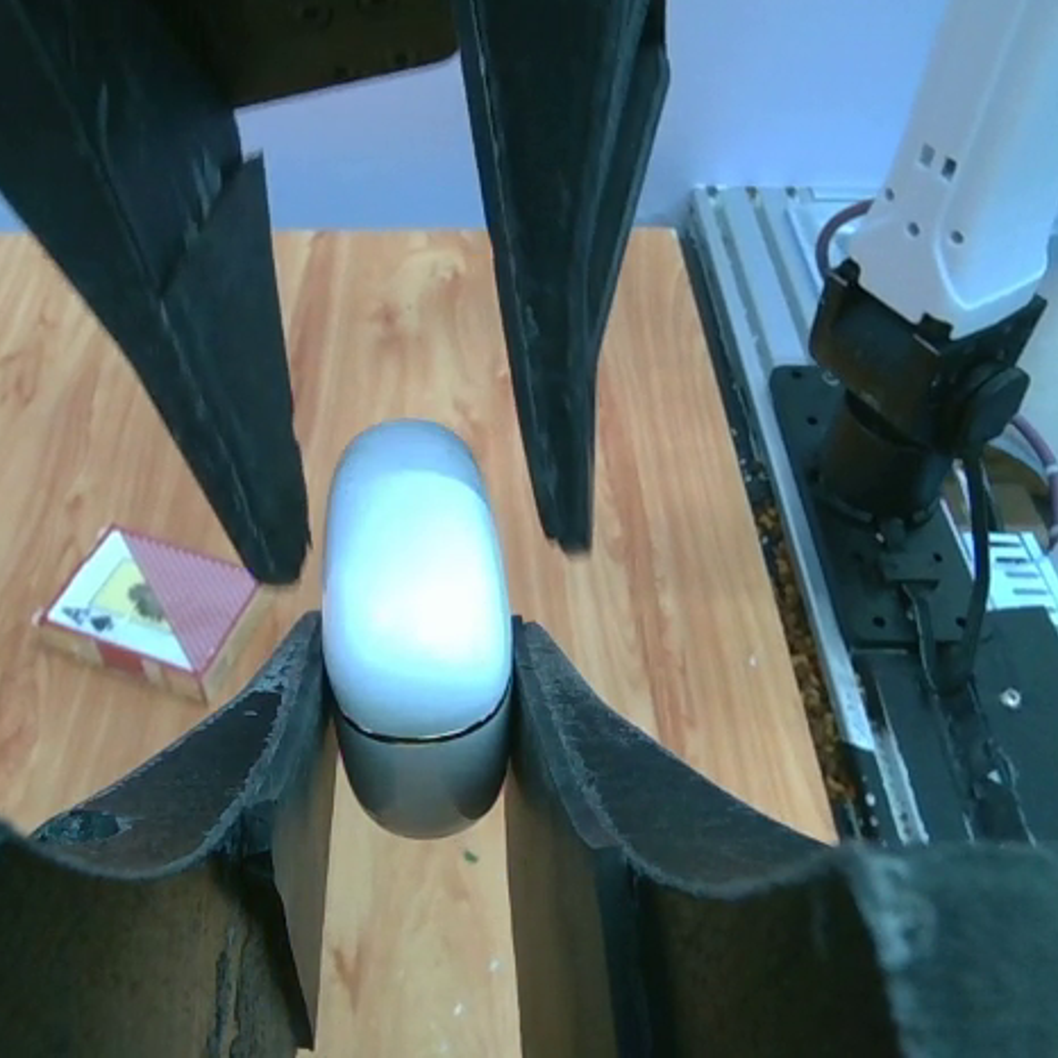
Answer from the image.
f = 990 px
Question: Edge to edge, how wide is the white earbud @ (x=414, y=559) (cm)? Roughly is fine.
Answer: approx. 2 cm

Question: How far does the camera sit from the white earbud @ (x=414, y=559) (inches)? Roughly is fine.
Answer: approx. 4 in

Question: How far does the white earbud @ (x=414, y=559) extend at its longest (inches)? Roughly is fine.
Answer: approx. 2 in

